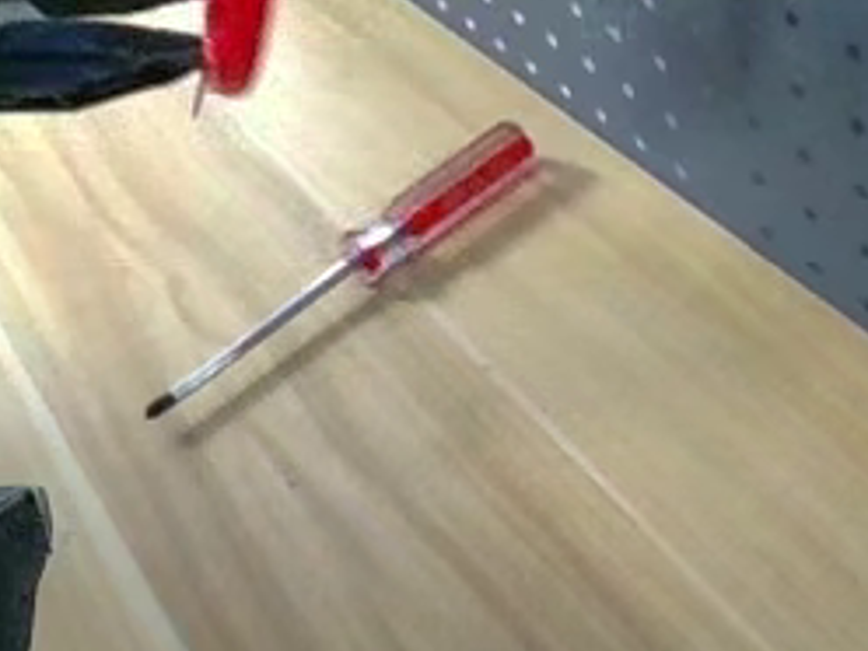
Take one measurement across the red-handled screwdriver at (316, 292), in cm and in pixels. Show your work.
Real span ~ 18.1 cm
Edges: (147, 417), (526, 139)
Apparent span = sqrt((526 - 147)**2 + (417 - 139)**2) = 470 px
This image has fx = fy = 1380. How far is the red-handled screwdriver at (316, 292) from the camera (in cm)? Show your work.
Distance from the camera = focal length * real span / apparent span = 1380 * 18.1 / 470 = 53.1 cm
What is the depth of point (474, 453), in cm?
45.6
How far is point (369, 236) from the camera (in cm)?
52.6
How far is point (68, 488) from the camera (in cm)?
49.8
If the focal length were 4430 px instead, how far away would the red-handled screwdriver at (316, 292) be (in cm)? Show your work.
Distance from the camera = focal length * real span / apparent span = 4430 * 18.1 / 470 = 170.6 cm
